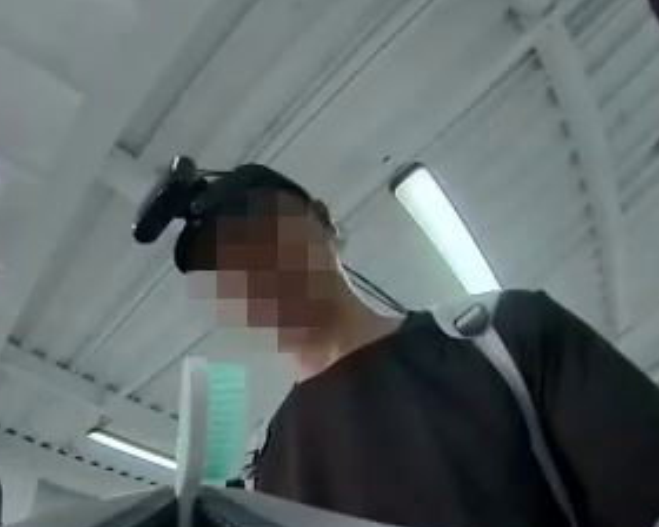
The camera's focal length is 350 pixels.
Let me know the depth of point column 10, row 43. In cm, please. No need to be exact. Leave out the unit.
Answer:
288
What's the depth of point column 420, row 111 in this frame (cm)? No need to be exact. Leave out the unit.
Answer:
186
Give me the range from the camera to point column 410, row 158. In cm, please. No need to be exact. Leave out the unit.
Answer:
200
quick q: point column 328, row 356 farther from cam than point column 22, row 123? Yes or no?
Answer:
No.
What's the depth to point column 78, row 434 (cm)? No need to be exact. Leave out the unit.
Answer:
291
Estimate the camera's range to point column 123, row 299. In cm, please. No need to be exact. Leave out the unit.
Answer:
203
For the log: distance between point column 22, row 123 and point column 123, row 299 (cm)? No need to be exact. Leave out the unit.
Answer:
364
